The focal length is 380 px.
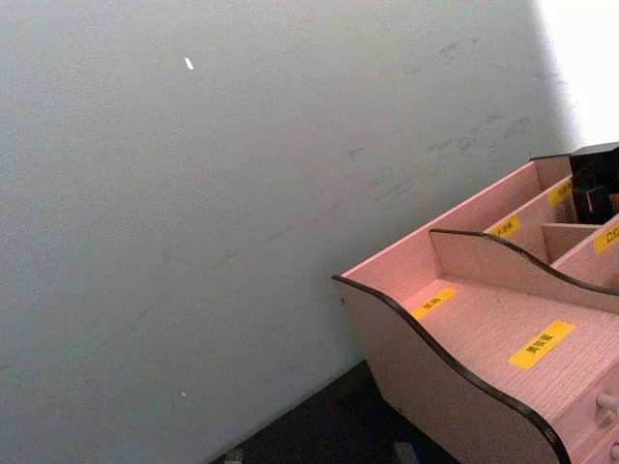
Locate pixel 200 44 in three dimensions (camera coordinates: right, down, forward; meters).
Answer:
(-0.116, -0.191, 0.398)

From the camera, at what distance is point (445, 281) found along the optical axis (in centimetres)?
44.6

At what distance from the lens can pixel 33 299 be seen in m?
0.37

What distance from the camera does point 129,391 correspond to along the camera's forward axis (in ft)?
1.37

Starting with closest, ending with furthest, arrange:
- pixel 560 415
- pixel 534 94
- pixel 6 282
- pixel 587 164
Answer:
1. pixel 560 415
2. pixel 6 282
3. pixel 587 164
4. pixel 534 94

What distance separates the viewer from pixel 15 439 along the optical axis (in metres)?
0.39

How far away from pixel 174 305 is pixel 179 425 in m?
0.15

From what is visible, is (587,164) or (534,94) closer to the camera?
(587,164)

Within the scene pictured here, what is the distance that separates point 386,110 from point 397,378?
0.32 m

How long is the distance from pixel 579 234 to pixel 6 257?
581 mm

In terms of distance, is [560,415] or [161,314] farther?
[161,314]

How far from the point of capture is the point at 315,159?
0.46m

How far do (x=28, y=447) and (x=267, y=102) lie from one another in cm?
44.2

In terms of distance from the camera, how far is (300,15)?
0.43 metres

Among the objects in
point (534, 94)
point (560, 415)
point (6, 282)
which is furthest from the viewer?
point (534, 94)

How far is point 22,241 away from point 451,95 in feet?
1.75

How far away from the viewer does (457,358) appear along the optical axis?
344mm

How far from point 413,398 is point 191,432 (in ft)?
0.88

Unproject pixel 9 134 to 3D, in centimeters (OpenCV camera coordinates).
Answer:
(-28.0, -8.5, 34.9)

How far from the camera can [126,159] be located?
38.7 centimetres

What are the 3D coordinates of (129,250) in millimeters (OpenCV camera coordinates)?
(-191, 26, 398)

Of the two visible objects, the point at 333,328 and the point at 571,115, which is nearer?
the point at 333,328

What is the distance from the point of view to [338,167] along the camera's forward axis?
1.553 ft
